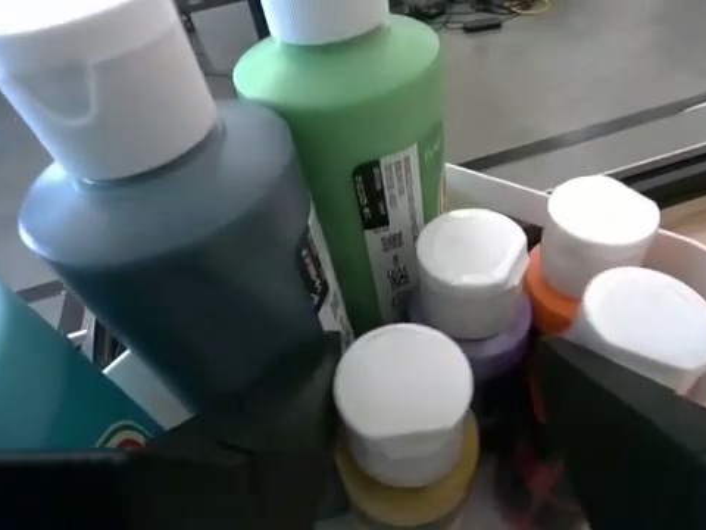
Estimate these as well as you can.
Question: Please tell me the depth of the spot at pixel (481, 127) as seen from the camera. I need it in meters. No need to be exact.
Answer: Somewhere near 1.81 m.

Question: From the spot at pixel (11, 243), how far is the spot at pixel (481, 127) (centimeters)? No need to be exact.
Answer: Best guess: 177 cm.

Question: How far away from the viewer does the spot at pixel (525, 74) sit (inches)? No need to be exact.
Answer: About 80 in from the camera.

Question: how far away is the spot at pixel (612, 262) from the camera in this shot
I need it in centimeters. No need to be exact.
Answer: Maybe 11 cm.

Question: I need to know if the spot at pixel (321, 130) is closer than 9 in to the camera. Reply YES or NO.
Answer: YES.

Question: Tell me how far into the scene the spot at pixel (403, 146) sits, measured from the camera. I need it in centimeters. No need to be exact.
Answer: 11 cm, roughly.

